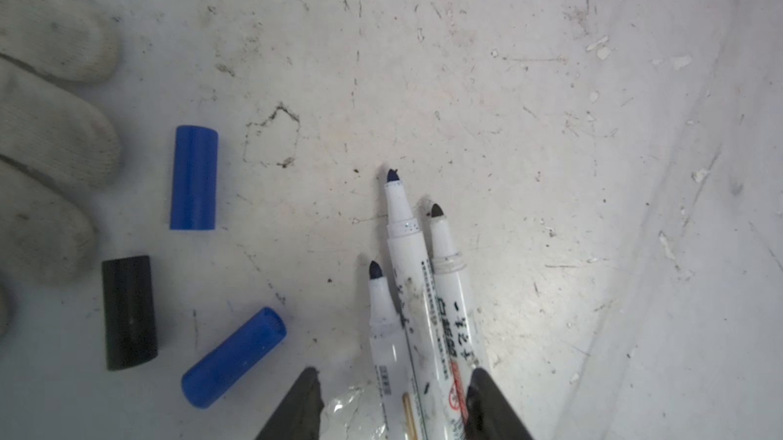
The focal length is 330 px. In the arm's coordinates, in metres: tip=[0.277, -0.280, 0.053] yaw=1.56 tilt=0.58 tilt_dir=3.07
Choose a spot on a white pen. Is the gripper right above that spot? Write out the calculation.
White pen: at (441, 397)
Going straight down, the gripper lands at: (392, 360)
Error right in the picture ≈ 0.018 m
Error up in the picture ≈ -0.014 m
Picture right, in the arm's axes = (cos(yaw), sin(yaw)) = (cos(1.56), sin(1.56)) = (0.011, 1.000)
Picture up, in the arm's axes = (-sin(yaw), cos(yaw)) = (-1.000, 0.011)
Move = error right × picture right + error up × picture up = 0.018 × (0.011, 1.000) + (-0.014) × (-1.000, 0.011) = (0.014, 0.018) m
Target = tip + move = (0.277, -0.280) + (0.014, 0.018) = (0.291, -0.262) m
Distance to move = √(0.014² + 0.018²) = 0.023 m
Lined up (within 0.02 m)? 0.023 ≥ 0.02, so no
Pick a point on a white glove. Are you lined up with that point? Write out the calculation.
White glove: at (5, 113)
Going straight down, the gripper lands at: (392, 360)
Error right in the picture ≈ -0.134 m
Error up in the picture ≈ 0.082 m
Picture right, in the arm's axes = (cos(yaw), sin(yaw)) = (cos(1.56), sin(1.56)) = (0.011, 1.000)
Picture up, in the arm's axes = (-sin(yaw), cos(yaw)) = (-1.000, 0.011)
Move = error right × picture right + error up × picture up = -0.134 × (0.011, 1.000) + 0.082 × (-1.000, 0.011) = (-0.083, -0.133) m
Target = tip + move = (0.277, -0.280) + (-0.083, -0.133) = (0.194, -0.413) m
Distance to move = √((-0.083)² + (-0.133)²) = 0.157 m
Lined up (within 0.02 m)? 0.157 ≥ 0.02, so no
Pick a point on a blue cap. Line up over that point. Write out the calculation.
Blue cap: at (195, 139)
Going straight down, the gripper lands at: (392, 360)
Error right in the picture ≈ -0.068 m
Error up in the picture ≈ 0.072 m
Picture right, in the arm's axes = (cos(yaw), sin(yaw)) = (cos(1.56), sin(1.56)) = (0.011, 1.000)
Picture up, in the arm's axes = (-sin(yaw), cos(yaw)) = (-1.000, 0.011)
Move = error right × picture right + error up × picture up = -0.068 × (0.011, 1.000) + 0.072 × (-1.000, 0.011) = (-0.073, -0.067) m
Target = tip + move = (0.277, -0.280) + (-0.073, -0.067) = (0.204, -0.347) m
Distance to move = √((-0.073)² + (-0.067)²) = 0.099 m
Lined up before the move (within 0.02 m)? 0.099 ≥ 0.02, so no
